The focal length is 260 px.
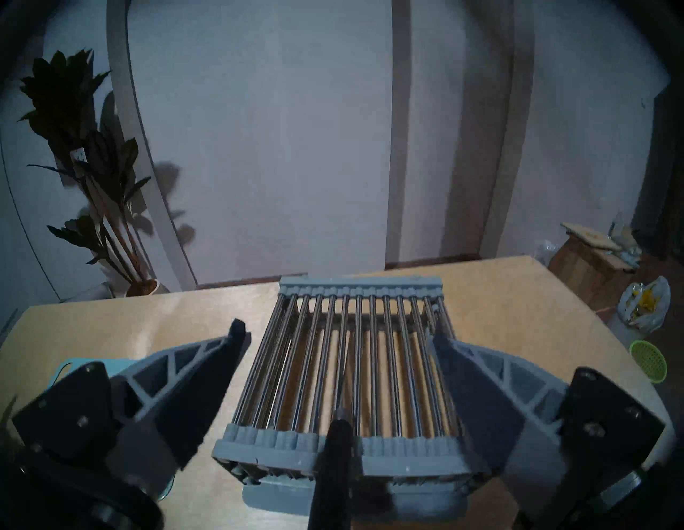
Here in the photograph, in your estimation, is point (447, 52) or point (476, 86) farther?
point (476, 86)

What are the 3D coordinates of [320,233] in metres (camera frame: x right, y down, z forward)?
(-0.103, -0.183, 1.495)

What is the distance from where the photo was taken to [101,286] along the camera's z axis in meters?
1.457

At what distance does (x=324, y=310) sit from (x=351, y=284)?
101mm

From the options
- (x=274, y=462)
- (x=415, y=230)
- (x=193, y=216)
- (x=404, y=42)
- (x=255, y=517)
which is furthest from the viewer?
(x=415, y=230)

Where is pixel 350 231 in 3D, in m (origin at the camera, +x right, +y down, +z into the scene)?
(0.072, -0.198, 1.511)

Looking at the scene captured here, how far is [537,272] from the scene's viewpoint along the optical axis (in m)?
0.471

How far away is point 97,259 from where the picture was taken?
1095 millimetres

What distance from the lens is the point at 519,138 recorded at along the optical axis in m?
1.346

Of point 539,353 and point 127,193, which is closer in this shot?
point 539,353

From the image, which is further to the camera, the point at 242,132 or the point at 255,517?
the point at 242,132

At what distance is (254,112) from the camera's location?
4.180 feet

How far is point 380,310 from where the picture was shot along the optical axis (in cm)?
38.5

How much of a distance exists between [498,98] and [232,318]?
180.7cm

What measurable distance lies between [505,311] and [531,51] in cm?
158.1

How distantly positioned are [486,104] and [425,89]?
0.398 metres

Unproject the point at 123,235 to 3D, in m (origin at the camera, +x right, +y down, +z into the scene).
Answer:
(-1.178, -0.164, 1.282)

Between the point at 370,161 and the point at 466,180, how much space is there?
0.733 meters

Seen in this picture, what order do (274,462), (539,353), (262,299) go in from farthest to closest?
1. (262,299)
2. (539,353)
3. (274,462)

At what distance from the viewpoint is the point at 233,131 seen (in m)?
1.313

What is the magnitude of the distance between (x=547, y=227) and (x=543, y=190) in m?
0.299

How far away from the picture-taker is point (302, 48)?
99.6 cm

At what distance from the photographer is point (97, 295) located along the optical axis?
1400 millimetres
